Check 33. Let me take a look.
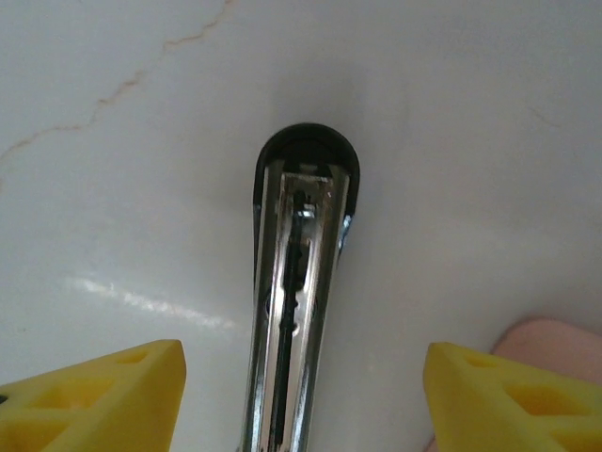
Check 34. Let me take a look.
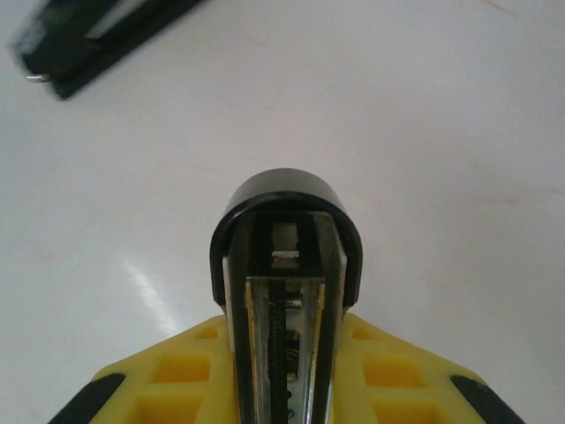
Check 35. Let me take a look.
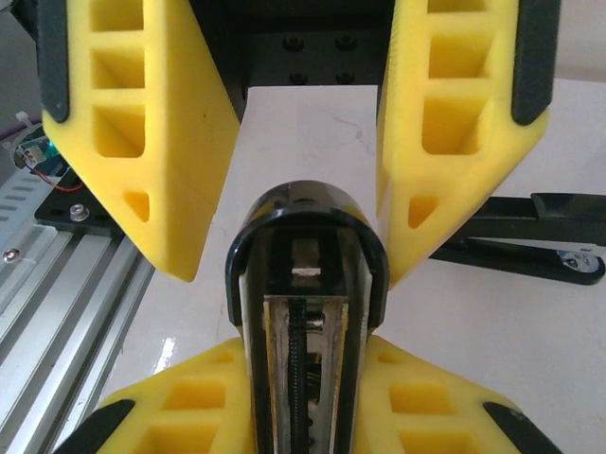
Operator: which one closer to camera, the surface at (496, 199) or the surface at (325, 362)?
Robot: surface at (325, 362)
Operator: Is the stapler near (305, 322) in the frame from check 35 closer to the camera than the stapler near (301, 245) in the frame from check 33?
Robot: Yes.
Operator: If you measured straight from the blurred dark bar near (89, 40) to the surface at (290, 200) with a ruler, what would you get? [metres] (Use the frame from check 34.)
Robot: 0.231
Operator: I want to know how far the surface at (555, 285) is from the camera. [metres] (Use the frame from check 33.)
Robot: 0.132
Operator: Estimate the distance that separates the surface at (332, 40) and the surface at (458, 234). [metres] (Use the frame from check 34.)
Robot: 0.137
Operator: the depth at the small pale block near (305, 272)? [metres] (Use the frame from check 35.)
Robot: 0.061
